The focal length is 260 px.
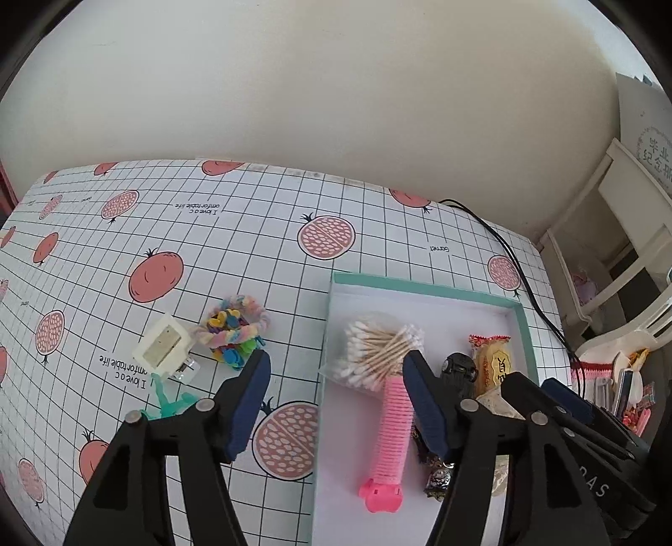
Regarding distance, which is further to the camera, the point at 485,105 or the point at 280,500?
the point at 485,105

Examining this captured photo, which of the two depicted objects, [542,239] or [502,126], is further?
[542,239]

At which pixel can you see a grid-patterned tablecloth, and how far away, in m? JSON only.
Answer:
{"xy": [252, 235], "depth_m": 0.277}

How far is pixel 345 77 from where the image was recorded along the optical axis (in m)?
0.28

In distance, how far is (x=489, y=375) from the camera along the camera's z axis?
0.667 ft

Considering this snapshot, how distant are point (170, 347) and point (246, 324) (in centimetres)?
6.8

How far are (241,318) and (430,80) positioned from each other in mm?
398

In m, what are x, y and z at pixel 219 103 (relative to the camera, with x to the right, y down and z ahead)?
(-0.194, -0.314, 0.319)

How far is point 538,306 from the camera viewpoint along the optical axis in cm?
29.2

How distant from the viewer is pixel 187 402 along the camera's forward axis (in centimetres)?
16.2

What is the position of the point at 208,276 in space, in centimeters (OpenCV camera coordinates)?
(-12.9, -1.3, 24.2)

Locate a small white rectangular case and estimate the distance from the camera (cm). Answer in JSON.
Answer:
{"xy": [161, 344], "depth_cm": 17.0}

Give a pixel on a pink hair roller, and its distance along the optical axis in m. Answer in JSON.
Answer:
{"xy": [392, 424], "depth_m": 0.164}

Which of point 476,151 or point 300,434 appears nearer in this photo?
point 300,434

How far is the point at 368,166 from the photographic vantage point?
0.41 meters

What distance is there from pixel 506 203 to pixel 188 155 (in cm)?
63.8

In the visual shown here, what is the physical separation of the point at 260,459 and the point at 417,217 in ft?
1.12

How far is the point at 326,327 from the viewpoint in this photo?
0.20 metres

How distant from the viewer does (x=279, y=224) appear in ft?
0.96

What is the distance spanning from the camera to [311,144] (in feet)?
1.27
